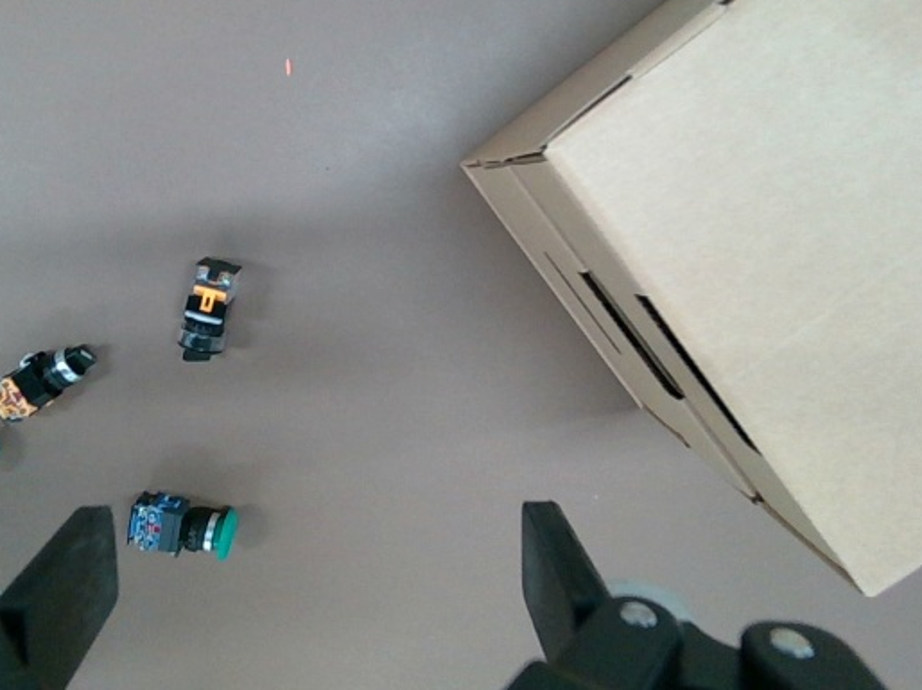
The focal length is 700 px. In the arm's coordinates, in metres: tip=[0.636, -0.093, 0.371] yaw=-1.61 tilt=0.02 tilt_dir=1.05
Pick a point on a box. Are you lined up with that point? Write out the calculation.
Box: at (736, 260)
Where the gripper would land: (355, 289)
Error right in the picture ≈ 0.159 m
Error up in the picture ≈ 0.047 m
Picture right, in the arm's axes = (cos(yaw), sin(yaw)) = (cos(-1.61), sin(-1.61)) = (-0.039, -0.999)
Picture up, in the arm's axes = (-sin(yaw), cos(yaw)) = (0.999, -0.039)
Move = error right × picture right + error up × picture up = 0.159 × (-0.039, -0.999) + 0.047 × (0.999, -0.039) = (0.041, -0.161) m
Goal = tip + move = (0.636, -0.093) + (0.041, -0.161) = (0.677, -0.254) m
Length of the move = √(0.041² + (-0.161)²) = 0.166 m
Lined up (within 0.02 m)? 0.166 ≥ 0.02, so no
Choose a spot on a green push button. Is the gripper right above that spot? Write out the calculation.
Green push button: at (185, 524)
Where the gripper would land: (355, 289)
Error right in the picture ≈ -0.134 m
Error up in the picture ≈ -0.180 m
Picture right, in the arm's axes = (cos(yaw), sin(yaw)) = (cos(-1.61), sin(-1.61)) = (-0.039, -0.999)
Picture up, in the arm's axes = (-sin(yaw), cos(yaw)) = (0.999, -0.039)
Move = error right × picture right + error up × picture up = -0.134 × (-0.039, -0.999) + (-0.180) × (0.999, -0.039) = (-0.175, 0.141) m
Goal = tip + move = (0.636, -0.093) + (-0.175, 0.141) = (0.461, 0.048) m
Length of the move = √((-0.175)² + 0.141²) = 0.225 m
Lined up (within 0.02 m)? 0.225 ≥ 0.02, so no
